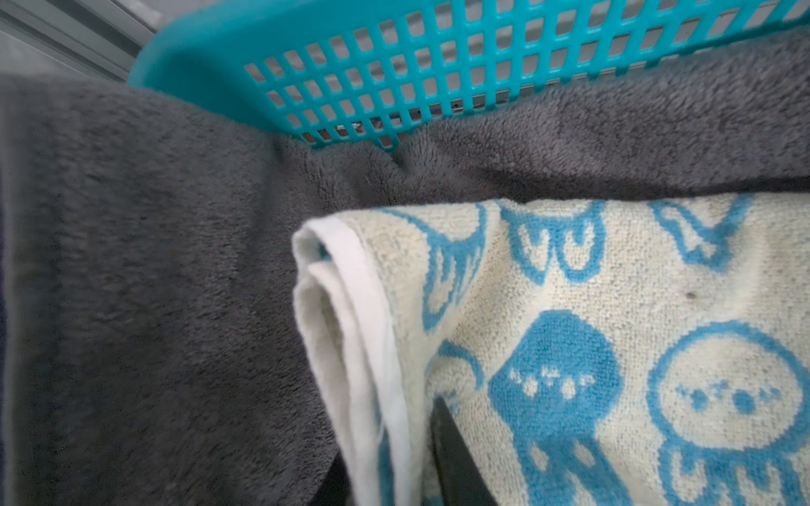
[request] Judging by the photo, is the blue basket seen at (325, 71) more to the left or more to the right than the dark grey towel seen at (164, 403)?
(A) left
(B) right
[reply] B
[request] Assuming the dark grey towel seen at (164, 403) stays put, should the blue basket seen at (325, 71) be carried down or up in the picture to reach it?
(A) up
(B) down
[reply] B
